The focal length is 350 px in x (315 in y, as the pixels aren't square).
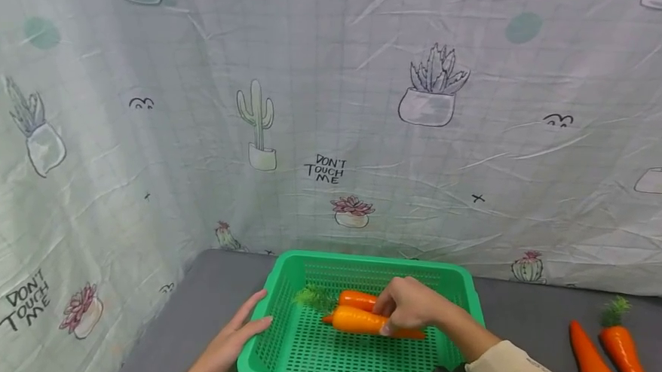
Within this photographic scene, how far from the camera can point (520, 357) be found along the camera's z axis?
37.0 cm

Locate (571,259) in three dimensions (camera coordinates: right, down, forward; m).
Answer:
(0.453, 0.153, 0.639)

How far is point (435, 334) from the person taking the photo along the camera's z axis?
602mm

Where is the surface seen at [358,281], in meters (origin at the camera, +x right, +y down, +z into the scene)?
(0.052, 0.200, 0.649)

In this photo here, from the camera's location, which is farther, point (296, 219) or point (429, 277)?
point (296, 219)

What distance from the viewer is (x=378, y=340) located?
1.940ft

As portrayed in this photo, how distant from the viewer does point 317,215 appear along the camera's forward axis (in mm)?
690

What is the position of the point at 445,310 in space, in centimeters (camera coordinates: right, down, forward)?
(15.1, 18.1, 44.6)

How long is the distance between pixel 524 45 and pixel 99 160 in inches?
23.74

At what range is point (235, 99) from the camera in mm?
571

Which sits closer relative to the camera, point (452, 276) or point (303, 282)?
point (452, 276)

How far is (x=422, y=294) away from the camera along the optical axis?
0.47 meters

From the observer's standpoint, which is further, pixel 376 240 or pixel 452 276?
pixel 376 240

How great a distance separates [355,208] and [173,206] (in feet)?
1.14

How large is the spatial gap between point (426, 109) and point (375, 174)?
0.14m

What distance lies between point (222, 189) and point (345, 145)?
277 millimetres

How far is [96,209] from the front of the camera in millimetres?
533

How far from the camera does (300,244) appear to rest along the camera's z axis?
74.8 centimetres

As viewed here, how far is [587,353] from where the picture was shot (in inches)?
21.02

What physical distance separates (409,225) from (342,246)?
15.3cm

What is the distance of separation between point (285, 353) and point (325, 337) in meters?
0.07
